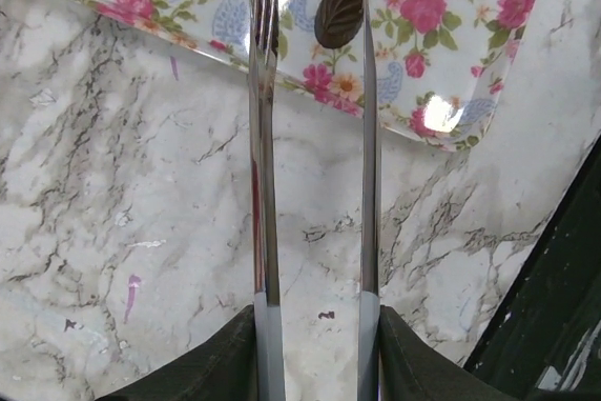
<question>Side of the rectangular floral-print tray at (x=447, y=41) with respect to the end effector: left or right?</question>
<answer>Right.</answer>
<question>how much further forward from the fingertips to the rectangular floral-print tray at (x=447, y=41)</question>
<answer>17.6 centimetres.</answer>
